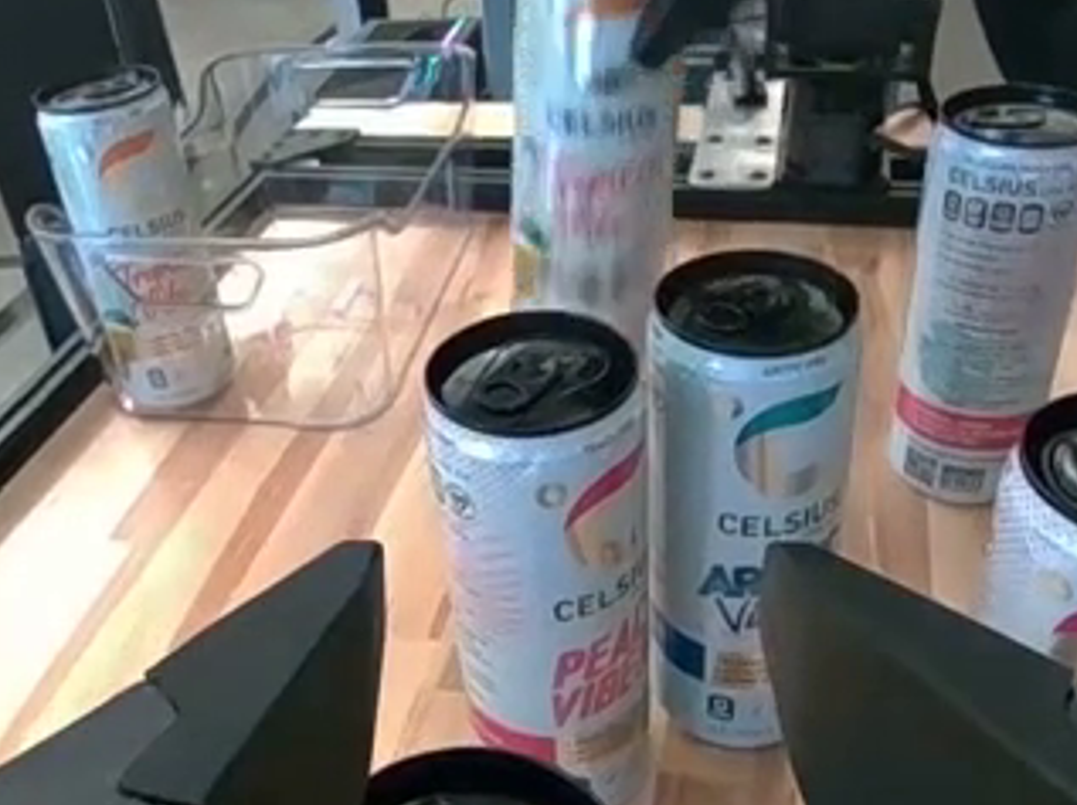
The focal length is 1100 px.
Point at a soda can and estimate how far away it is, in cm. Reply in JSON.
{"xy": [1020, 137], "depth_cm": 36.4}
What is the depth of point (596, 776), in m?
0.330
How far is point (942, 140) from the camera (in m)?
0.378
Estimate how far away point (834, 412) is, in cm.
28.9
